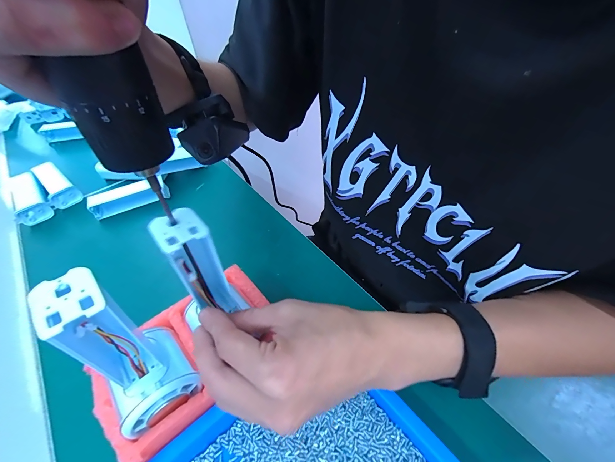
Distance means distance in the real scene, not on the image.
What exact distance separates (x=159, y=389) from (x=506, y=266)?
267 mm

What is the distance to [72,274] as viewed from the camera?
0.138 m

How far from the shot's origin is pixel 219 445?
0.217 m

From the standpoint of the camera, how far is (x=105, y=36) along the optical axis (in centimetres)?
8.4

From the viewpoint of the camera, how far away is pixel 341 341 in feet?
0.532

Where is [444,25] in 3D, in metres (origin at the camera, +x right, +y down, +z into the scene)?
(0.080, -0.120, 0.161)

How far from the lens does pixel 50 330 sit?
11.9 cm

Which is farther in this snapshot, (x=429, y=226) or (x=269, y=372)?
(x=429, y=226)

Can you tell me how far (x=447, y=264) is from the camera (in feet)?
0.870

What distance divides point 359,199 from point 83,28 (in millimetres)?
239

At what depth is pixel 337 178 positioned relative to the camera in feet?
0.929

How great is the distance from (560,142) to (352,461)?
24.9cm

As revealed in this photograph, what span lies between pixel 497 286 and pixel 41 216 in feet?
1.884

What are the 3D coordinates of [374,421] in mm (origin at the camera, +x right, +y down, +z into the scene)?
(52, 147, 214)

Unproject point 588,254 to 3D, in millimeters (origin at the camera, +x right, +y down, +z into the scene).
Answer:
(172, 14, 170)

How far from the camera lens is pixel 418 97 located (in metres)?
0.199

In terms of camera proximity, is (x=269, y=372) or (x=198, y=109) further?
(x=198, y=109)

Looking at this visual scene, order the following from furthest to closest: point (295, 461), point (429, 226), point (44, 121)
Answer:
point (44, 121) → point (429, 226) → point (295, 461)

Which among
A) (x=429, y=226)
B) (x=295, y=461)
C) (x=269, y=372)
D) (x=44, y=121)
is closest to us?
(x=269, y=372)

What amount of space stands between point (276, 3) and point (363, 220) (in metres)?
0.206

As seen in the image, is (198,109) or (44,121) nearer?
(198,109)

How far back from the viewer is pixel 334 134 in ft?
0.845

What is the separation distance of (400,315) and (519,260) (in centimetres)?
9.9
